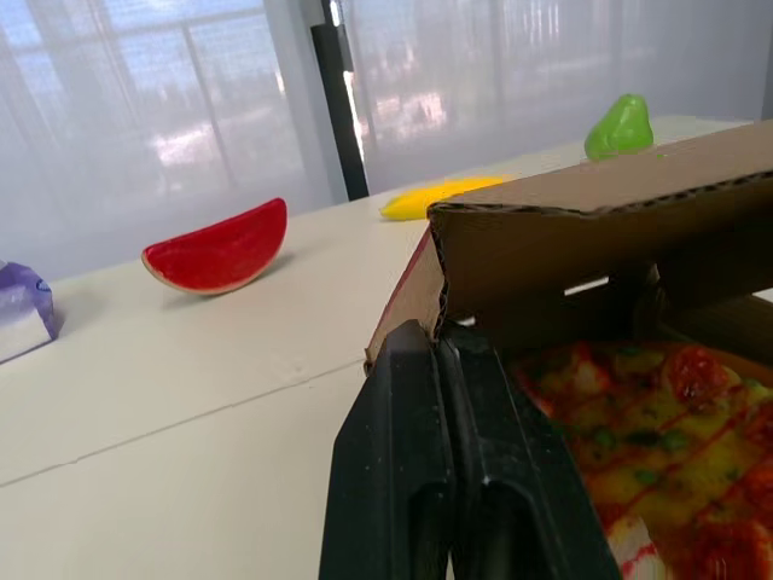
The watermelon slice located at [210, 260] and the purple-and-white soft tissue pack located at [28, 326]: distance in mm? Roughly is fine. Answer in JSON. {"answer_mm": 158}
Compute the real length of the watermelon slice located at [210, 260]. (in mm) Roughly is fine. Answer in JSON. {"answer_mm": 122}
Let's figure out how wide the watermelon slice located at [210, 260] is. (in mm) Roughly is fine. Answer in JSON. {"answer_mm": 61}
